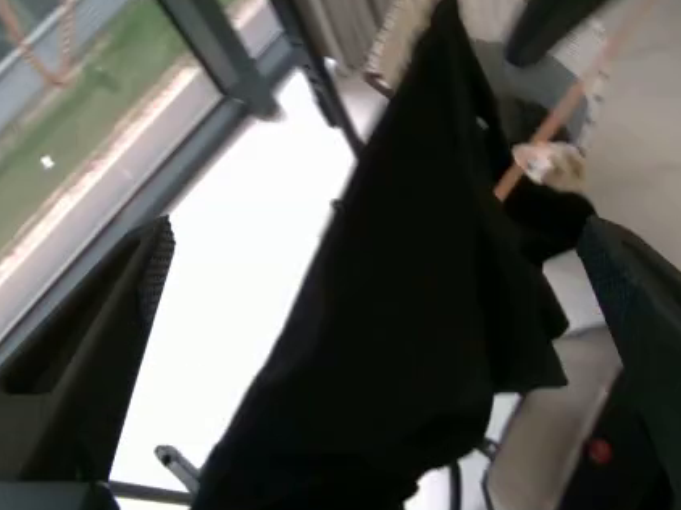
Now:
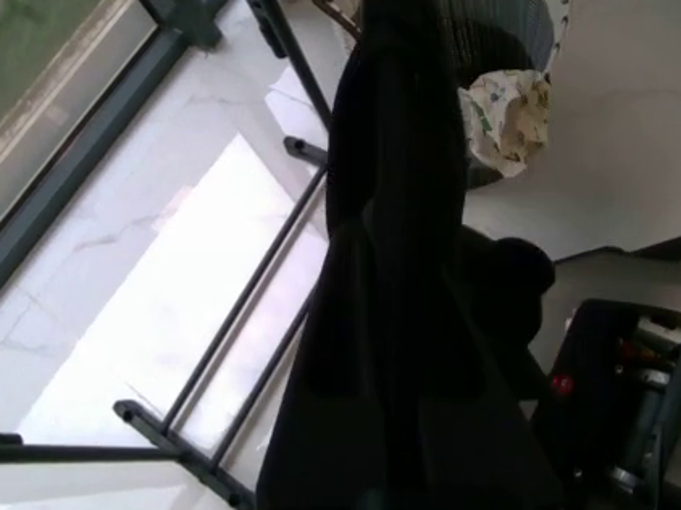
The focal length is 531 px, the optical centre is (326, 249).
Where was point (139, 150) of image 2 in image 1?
[190, 209]
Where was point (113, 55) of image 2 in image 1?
[174, 121]
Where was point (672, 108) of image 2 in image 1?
out of view
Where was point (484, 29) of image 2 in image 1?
[524, 105]
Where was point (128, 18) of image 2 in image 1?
[192, 88]
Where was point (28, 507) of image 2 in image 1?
out of view
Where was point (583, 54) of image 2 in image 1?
[621, 130]
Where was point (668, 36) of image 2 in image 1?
out of view
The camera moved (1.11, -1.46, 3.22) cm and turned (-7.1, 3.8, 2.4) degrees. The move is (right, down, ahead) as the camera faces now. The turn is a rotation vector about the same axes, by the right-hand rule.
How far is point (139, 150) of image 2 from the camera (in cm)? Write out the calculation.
Match in image 1: (190, 209)
Lens distortion: small
Without the rotation = (190, 209) rotated by (7.1, -3.8, -2.4) degrees = (146, 147)
Shift in x = 146 − 139 = 7 px, too small to triangulate
Depth by eye ≈ 144.2 cm
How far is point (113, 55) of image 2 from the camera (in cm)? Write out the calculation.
Match in image 1: (174, 121)
Lens distortion: small
Without the rotation = (174, 121) rotated by (7.1, -3.8, -2.4) degrees = (121, 53)
Shift in x = 121 − 113 = 8 px, too small to triangulate
Depth by eye ≈ 144.1 cm
